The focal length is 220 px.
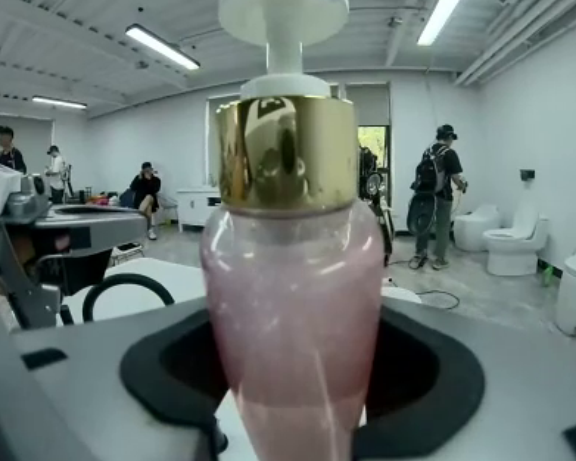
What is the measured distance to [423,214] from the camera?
6.719 ft

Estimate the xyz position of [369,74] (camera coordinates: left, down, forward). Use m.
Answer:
(-1.277, -2.436, 2.831)

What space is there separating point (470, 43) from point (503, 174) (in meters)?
1.830

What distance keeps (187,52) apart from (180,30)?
1.956 feet

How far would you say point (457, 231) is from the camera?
2450 mm

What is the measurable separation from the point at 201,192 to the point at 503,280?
4201mm

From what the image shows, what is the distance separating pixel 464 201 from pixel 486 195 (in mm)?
352

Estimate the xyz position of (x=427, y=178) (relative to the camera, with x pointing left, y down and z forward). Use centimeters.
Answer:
(-142.9, -48.8, 198.0)

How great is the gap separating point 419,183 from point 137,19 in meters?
3.645

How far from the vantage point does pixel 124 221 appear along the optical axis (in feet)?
0.596

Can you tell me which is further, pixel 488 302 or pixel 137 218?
pixel 488 302

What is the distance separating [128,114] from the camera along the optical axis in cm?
416.8

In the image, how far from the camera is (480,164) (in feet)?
8.509

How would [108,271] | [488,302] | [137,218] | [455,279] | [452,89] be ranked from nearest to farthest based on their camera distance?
[137,218]
[108,271]
[488,302]
[455,279]
[452,89]

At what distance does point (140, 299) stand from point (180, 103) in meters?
4.264

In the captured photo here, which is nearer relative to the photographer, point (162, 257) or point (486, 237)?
point (486, 237)

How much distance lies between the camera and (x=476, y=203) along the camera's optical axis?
9.115 ft

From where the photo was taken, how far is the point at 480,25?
4.318 ft

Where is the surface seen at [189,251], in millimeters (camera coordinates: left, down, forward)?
(1396, 318, 3083)

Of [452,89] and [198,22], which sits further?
[452,89]

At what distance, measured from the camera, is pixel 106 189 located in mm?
4932

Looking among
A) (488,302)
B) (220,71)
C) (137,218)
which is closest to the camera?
(137,218)

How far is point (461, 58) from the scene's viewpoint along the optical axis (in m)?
2.071
